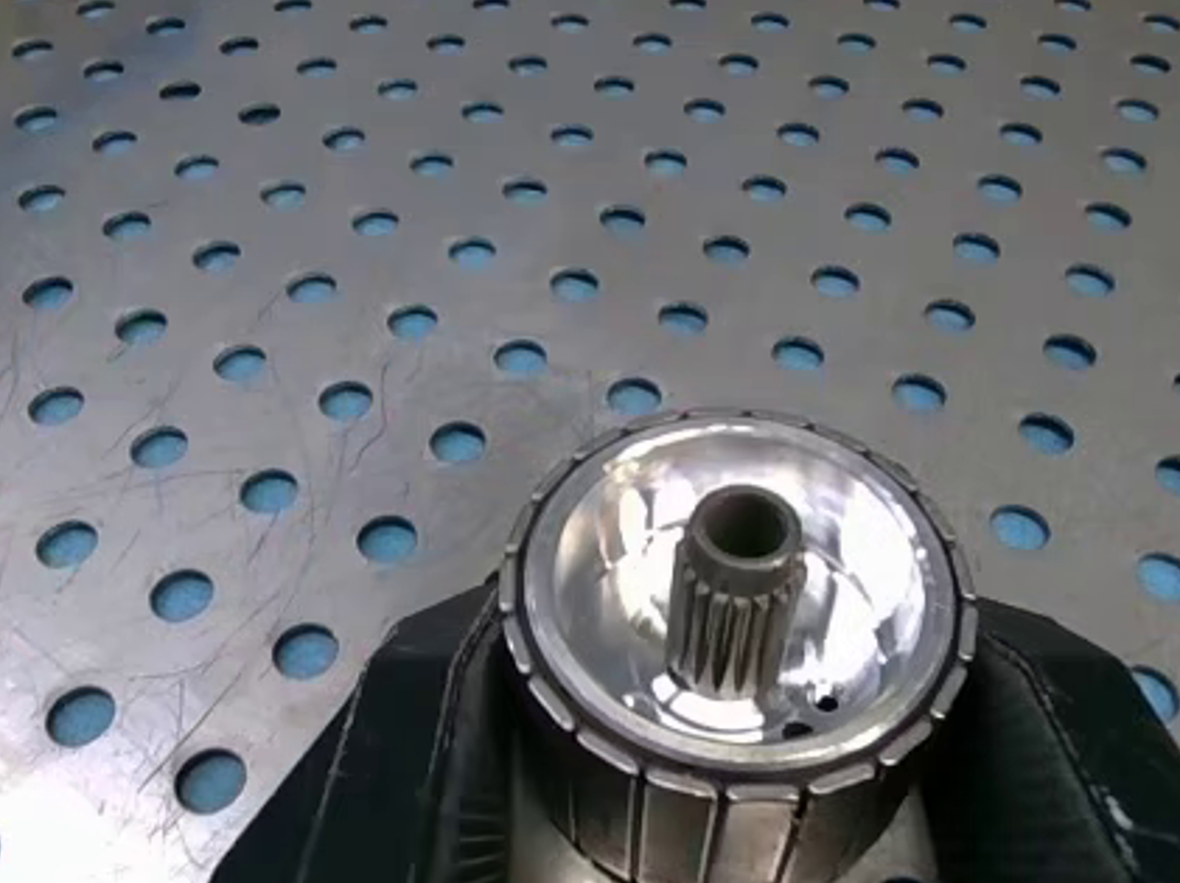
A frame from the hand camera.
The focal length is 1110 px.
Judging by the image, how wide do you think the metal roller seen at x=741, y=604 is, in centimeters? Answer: Something like 3.6 cm.
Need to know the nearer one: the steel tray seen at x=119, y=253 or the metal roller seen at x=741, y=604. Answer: The closer one is the metal roller.
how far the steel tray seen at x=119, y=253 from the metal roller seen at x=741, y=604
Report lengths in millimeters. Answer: Straight line: 108 mm.
